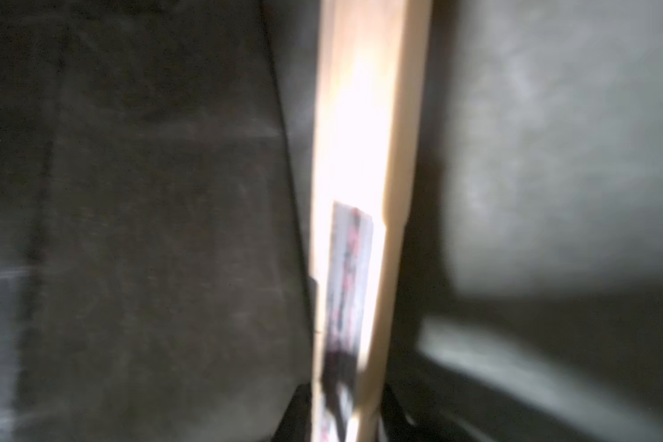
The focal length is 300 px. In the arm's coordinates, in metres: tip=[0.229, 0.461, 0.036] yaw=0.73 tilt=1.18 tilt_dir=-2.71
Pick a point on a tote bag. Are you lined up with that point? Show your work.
Tote bag: pixel (100, 194)
Where the gripper would land if lowered vertically: (342, 400)
Gap right in the picture ≈ -0.061 m
Gap up in the picture ≈ 0.058 m
Picture right, in the arm's axes = (cos(yaw), sin(yaw)) = (cos(0.73), sin(0.73)) = (0.745, 0.667)
Picture up, in the arm's axes = (-sin(yaw), cos(yaw)) = (-0.667, 0.745)
Move = gap right × picture right + gap up × picture up = -0.061 × (0.745, 0.667) + 0.058 × (-0.667, 0.745) = (-0.084, 0.003) m
Goal = tip + move = (0.229, 0.461) + (-0.084, 0.003) = (0.145, 0.464) m
Length of the move = √((-0.084)² + 0.003²) = 0.084 m
Lined up (within 0.02 m)? 0.084 ≥ 0.02, so no
